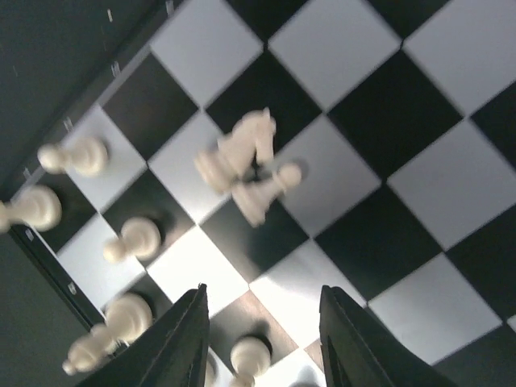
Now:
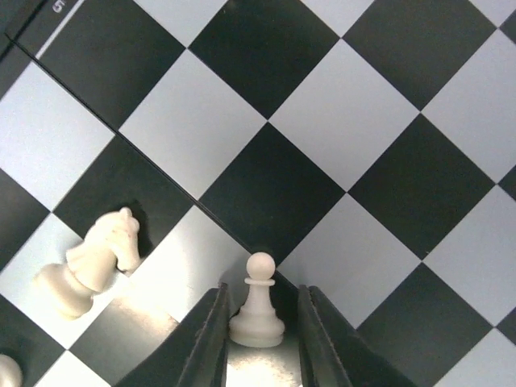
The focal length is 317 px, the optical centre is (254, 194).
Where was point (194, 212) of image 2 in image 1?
[322, 121]
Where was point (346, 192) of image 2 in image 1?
[467, 116]
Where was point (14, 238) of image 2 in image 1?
[169, 128]
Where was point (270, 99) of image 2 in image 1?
[409, 22]
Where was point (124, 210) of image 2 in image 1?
[267, 110]
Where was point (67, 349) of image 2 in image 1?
[198, 224]
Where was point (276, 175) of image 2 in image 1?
[403, 94]
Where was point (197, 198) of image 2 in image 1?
[324, 108]
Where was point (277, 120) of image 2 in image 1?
[413, 43]
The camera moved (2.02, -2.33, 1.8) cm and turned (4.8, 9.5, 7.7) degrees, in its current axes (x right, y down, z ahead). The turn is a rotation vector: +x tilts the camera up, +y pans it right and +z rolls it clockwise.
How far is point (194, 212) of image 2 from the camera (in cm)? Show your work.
In image 1: (322, 121)
Lens distortion: small
Corrected for the turn = (322, 121) rotated by (-4.8, -9.5, -7.7) degrees = (260, 145)
Disparity in y = 145 - 212 = -67 px
Pixels from centre = 145 - 194 = -49 px
Depth = (focal length × move down - pixels from centre × move ahead) / disparity = (317 × (-2.33) - (-49) × 1.8) / (-67) = (-738.61 - (-88.2)) / (-67) = -650.41 / (-67) = 9.7 cm
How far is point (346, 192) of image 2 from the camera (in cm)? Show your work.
In image 1: (467, 116)
Lens distortion: small
Corrected for the turn = (467, 116) rotated by (-4.8, -9.5, -7.7) degrees = (386, 128)
Disparity in y = 128 - 192 = -64 px
Pixels from centre = 128 - 194 = -66 px
Depth = (focal length × move down - pixels from centre × move ahead) / disparity = (317 × (-2.33) - (-66) × 1.8) / (-64) = (-738.61 - (-118.8)) / (-64) = -619.81 / (-64) = 9.7 cm
